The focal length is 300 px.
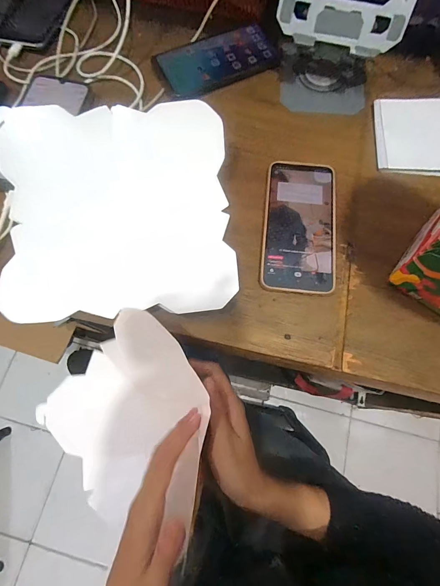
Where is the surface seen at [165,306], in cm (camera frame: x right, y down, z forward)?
(-5.6, 1.4, 31.1)

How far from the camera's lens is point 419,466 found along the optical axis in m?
0.924

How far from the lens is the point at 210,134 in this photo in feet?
1.124

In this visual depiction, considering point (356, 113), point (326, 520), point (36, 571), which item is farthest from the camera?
point (36, 571)

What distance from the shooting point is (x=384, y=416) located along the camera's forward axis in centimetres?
97.2

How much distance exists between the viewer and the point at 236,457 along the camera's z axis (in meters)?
0.271

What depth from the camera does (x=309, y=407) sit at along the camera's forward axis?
1006 millimetres

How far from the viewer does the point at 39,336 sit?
0.707 metres

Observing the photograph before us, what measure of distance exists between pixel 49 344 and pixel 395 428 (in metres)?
1.046

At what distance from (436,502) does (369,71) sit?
1.135 meters

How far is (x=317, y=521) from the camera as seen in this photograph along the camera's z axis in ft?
0.914

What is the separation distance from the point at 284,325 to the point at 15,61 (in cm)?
49.5

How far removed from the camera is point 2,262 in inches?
13.06

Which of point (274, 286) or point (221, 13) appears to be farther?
point (221, 13)

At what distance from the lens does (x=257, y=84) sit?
41.1cm

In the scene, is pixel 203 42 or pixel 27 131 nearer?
pixel 27 131

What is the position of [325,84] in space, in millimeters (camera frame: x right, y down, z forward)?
(144, -285, 409)

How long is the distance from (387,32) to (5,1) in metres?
0.528

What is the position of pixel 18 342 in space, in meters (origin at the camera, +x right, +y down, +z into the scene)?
(-0.482, 0.119, 0.717)

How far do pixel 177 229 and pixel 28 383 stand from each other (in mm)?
955

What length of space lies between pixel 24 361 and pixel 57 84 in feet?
3.021

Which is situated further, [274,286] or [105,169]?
[105,169]

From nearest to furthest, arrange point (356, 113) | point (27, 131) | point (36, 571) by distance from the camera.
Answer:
point (27, 131) < point (356, 113) < point (36, 571)
